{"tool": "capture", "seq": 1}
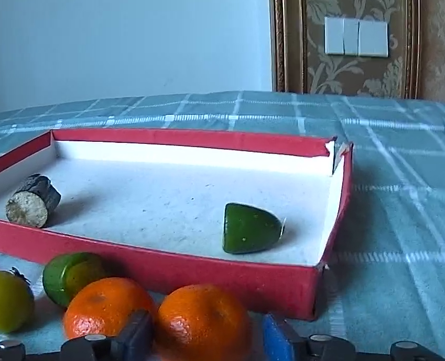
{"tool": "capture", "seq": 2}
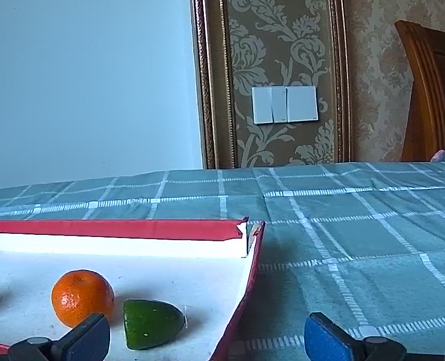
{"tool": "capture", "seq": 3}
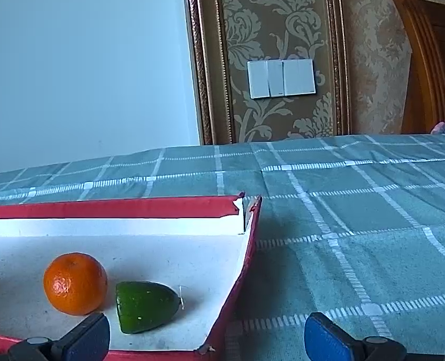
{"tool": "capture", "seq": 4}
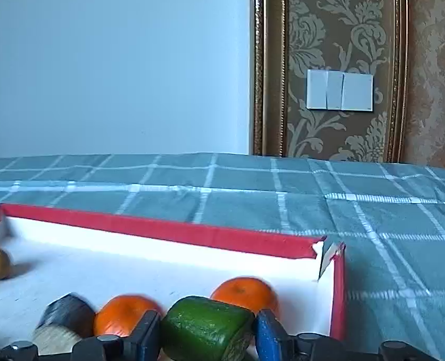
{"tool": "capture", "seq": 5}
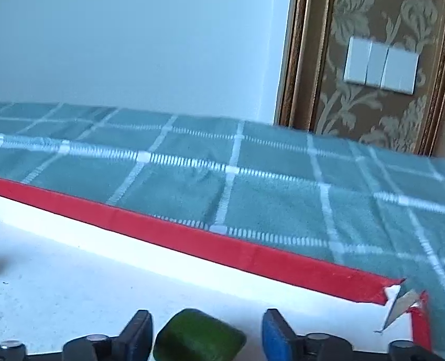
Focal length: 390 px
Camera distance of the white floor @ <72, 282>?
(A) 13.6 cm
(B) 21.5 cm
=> (B)
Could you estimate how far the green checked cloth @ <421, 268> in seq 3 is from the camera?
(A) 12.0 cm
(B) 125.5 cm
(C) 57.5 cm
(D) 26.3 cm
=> (D)
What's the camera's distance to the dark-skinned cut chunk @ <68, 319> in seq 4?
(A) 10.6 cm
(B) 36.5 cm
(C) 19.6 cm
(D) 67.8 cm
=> (C)
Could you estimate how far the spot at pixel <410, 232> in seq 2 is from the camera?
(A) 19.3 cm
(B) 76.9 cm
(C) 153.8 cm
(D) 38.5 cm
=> (D)
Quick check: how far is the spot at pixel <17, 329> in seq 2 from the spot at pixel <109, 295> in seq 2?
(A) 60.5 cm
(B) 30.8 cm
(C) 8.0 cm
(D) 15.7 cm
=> (C)
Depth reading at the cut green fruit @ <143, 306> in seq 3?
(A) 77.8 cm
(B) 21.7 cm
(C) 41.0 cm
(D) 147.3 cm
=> (B)
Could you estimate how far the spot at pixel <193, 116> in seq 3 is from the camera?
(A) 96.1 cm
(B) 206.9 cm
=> (A)
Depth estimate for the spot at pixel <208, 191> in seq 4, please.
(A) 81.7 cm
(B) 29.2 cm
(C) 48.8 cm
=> (C)
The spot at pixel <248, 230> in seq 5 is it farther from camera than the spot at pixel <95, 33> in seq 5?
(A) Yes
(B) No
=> (B)
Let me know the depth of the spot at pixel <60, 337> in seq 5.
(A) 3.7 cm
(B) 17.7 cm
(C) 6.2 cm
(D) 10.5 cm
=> (B)
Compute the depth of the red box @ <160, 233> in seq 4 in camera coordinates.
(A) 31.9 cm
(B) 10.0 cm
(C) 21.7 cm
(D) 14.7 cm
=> (A)
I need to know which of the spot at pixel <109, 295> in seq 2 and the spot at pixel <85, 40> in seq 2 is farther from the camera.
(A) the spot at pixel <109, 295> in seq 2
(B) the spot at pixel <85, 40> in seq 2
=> (B)
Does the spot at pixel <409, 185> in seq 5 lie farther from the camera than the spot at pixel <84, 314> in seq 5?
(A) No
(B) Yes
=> (B)
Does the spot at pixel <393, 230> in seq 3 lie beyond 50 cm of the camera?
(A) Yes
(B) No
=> (B)
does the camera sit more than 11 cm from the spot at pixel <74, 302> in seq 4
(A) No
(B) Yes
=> (B)
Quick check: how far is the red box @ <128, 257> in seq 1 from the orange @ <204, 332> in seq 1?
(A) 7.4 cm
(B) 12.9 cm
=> (A)
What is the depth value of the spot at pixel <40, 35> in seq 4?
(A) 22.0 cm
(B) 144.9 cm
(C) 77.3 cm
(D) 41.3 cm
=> (C)
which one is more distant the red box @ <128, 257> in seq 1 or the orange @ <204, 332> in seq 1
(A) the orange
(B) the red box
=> (B)
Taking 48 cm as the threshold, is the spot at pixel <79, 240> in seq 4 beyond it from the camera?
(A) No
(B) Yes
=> (A)
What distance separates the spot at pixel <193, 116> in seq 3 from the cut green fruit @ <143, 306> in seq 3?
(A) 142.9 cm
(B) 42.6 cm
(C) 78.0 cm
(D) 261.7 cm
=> (C)
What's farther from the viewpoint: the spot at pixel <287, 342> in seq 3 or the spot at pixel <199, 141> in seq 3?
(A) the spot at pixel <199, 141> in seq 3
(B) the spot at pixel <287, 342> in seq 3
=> (A)
